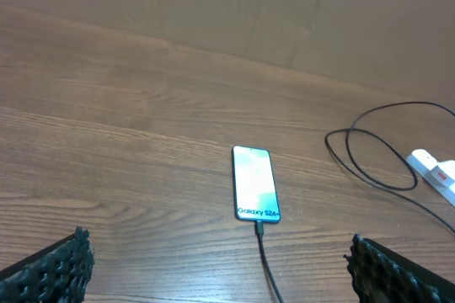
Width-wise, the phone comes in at 7.4 centimetres.
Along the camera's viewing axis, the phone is 46.9 centimetres out.
